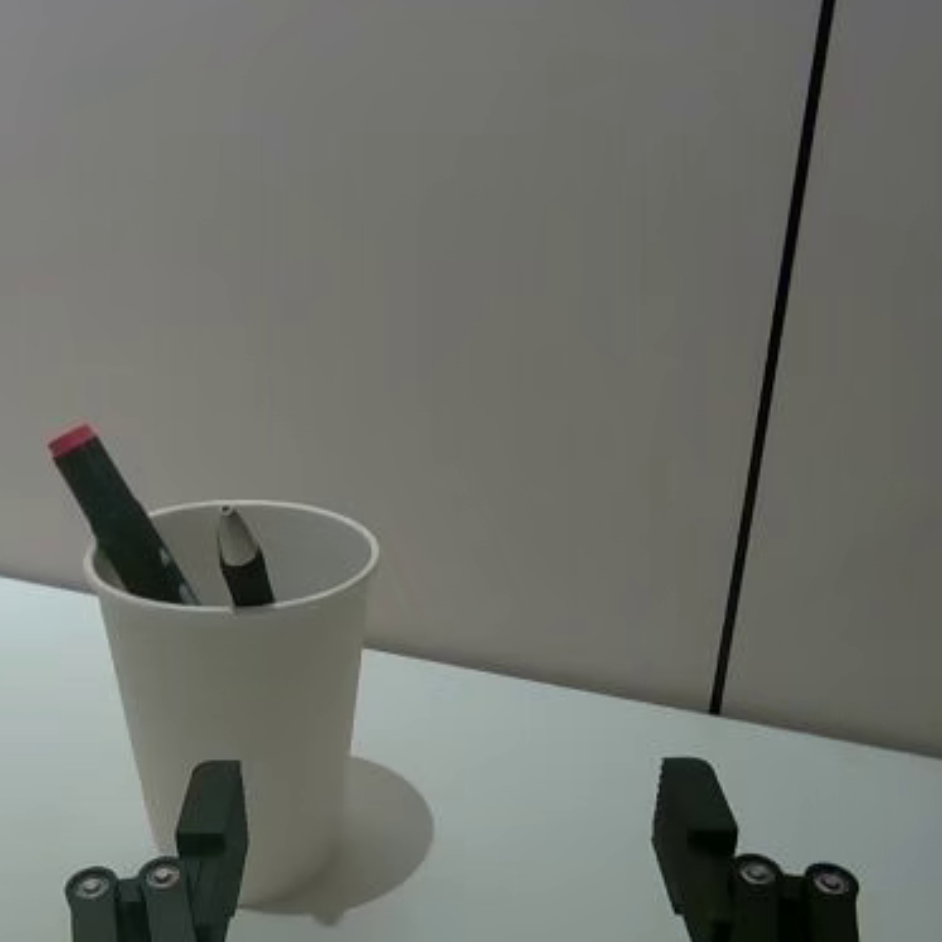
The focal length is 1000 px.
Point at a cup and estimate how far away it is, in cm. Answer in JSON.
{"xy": [223, 680], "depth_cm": 27.6}
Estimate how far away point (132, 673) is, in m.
0.287
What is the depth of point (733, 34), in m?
0.342
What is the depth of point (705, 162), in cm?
36.1
